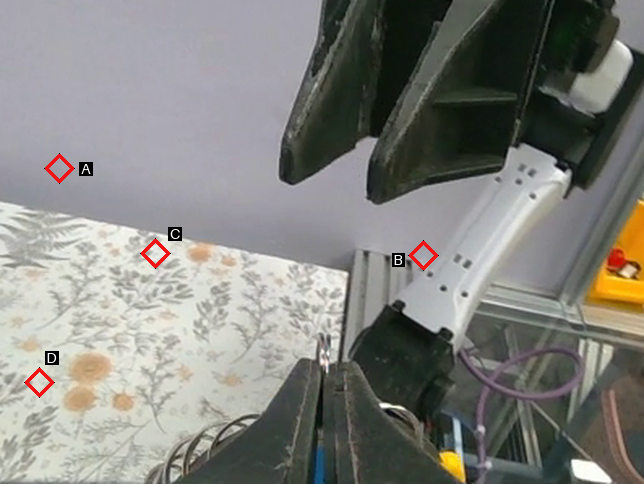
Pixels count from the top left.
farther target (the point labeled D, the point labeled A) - The point labeled A.
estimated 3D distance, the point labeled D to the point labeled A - 34.9 cm.
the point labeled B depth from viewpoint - 86.6 cm.
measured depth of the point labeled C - 78.6 cm.
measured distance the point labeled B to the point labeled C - 35.6 cm.
